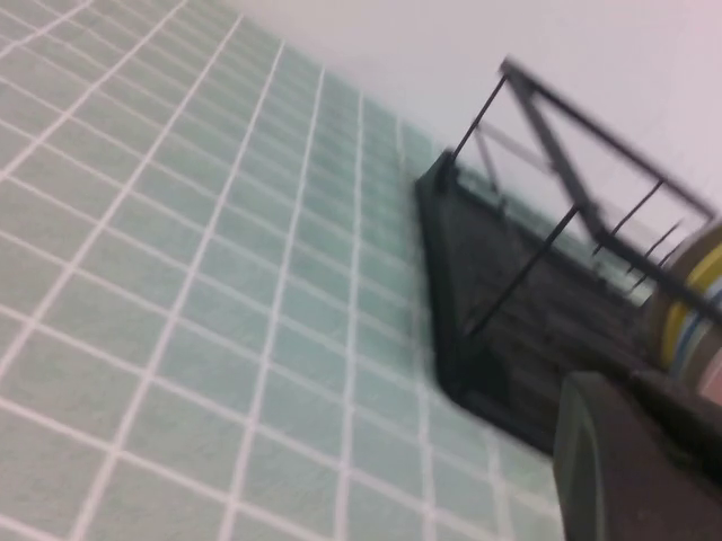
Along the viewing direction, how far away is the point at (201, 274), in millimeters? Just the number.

355

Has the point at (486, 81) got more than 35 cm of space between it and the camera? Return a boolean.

true

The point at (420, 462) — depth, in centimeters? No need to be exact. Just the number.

32

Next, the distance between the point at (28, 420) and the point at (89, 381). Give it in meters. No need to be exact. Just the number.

0.03

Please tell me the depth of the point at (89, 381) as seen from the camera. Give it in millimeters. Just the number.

270

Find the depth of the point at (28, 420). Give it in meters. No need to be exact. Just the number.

0.24

